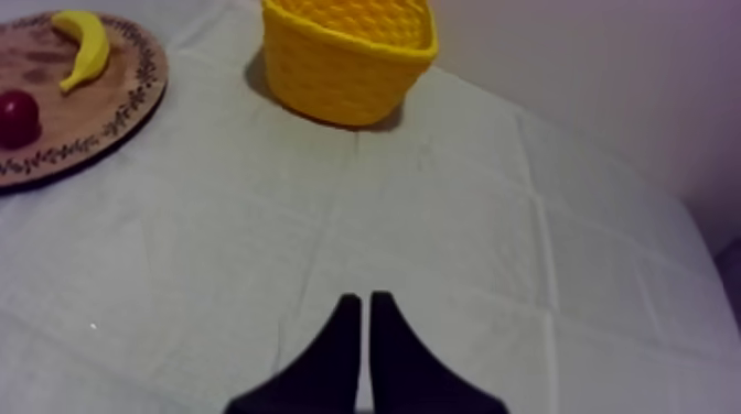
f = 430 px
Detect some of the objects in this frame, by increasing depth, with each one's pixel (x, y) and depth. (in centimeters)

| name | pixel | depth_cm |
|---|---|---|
| round wooden board | [81, 127] | 29.8 |
| yellow banana | [85, 28] | 34.1 |
| yellow basket | [342, 62] | 36.5 |

